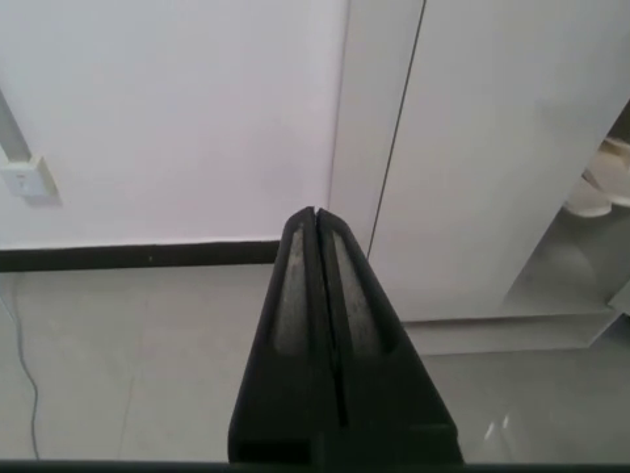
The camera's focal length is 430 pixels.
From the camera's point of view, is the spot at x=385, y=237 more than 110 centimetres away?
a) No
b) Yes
a) No
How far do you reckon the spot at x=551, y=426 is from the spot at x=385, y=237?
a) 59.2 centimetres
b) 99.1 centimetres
a) 59.2 centimetres
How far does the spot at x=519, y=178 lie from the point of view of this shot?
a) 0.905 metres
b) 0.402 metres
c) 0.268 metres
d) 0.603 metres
d) 0.603 metres
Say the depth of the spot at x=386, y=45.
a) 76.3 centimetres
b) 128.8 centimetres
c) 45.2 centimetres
c) 45.2 centimetres
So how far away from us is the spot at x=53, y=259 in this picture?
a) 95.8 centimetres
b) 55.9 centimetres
a) 95.8 centimetres
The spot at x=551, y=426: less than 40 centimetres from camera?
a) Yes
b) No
b) No
